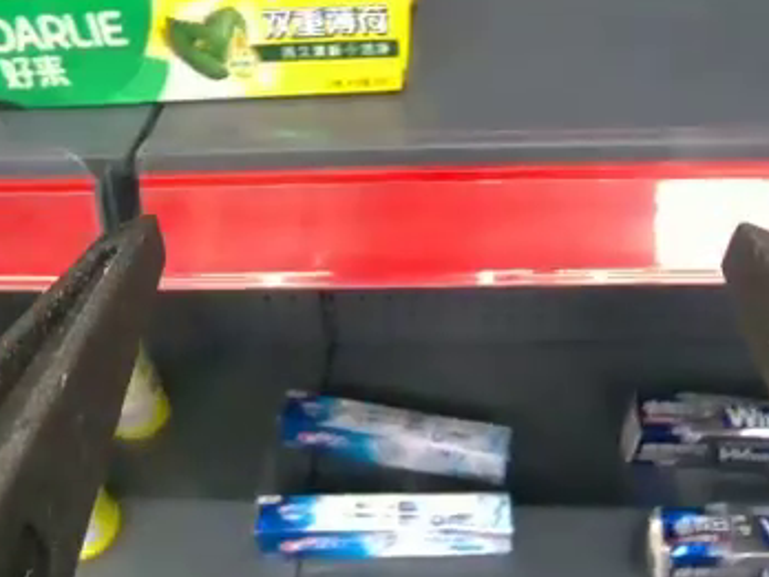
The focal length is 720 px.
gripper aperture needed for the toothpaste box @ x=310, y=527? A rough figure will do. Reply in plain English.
Around 47 mm, I'd say.
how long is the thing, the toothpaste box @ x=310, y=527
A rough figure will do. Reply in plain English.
I'd guess 191 mm.
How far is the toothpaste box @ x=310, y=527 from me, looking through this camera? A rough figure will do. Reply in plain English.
Maybe 542 mm.
